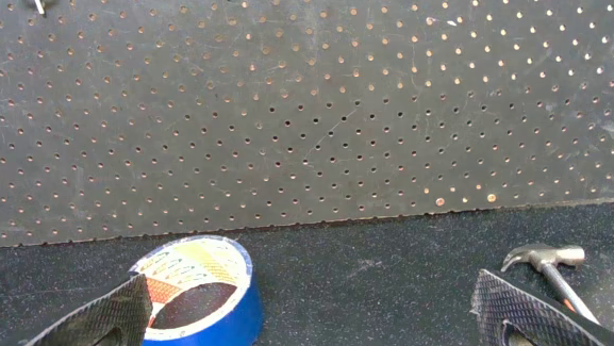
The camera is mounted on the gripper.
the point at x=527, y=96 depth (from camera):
30.7 cm
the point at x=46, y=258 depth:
34.3 cm
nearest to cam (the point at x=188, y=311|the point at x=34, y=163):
The point at x=188, y=311
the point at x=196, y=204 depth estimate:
34.8 cm
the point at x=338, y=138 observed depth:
32.3 cm
